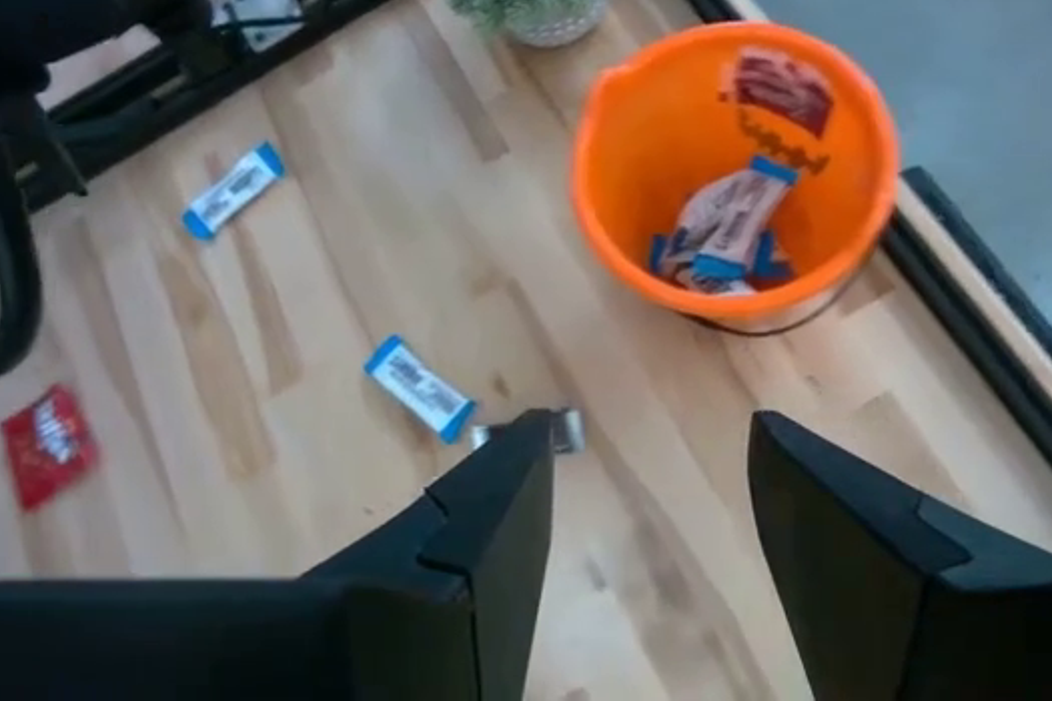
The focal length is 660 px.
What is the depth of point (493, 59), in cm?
55.0
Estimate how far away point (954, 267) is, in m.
0.43
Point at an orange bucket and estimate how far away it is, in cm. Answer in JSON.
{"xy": [674, 133], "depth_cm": 41.7}
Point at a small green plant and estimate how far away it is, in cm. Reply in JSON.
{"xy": [503, 11], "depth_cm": 46.1}
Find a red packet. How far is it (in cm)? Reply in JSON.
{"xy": [51, 443], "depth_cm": 50.8}
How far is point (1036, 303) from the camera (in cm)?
123.0
